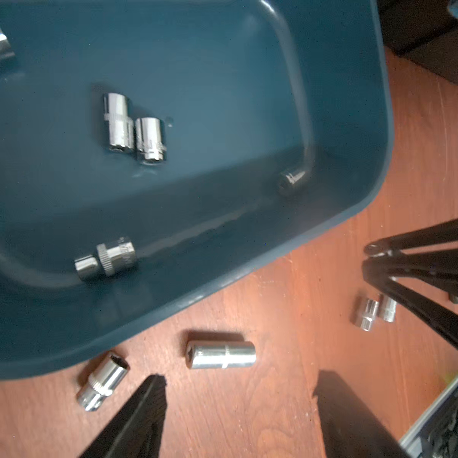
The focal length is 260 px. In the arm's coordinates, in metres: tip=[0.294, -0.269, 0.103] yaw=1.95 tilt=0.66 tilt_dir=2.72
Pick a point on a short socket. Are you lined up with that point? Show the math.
Short socket: pixel (103, 380)
Going straight down, the gripper lands at: (181, 309)
Offset right in the image ~ -0.047 m
Offset up in the image ~ -0.026 m
Image right, in the arm's axes = (cos(yaw), sin(yaw)) = (cos(1.95), sin(1.95)) = (-0.370, 0.929)
Image up, in the arm's axes = (-sin(yaw), cos(yaw)) = (-0.929, -0.370)
Move = offset right * image right + offset up * image up = -0.047 * (-0.370, 0.929) + (-0.026) * (-0.929, -0.370) = (0.042, -0.034) m
New position = tip + move = (0.294, -0.269) + (0.042, -0.034) = (0.336, -0.303) m
Length of the move = sqrt(0.042**2 + (-0.034)**2) = 0.054 m
Lined up (within 0.02 m)? 0.054 >= 0.02, so no
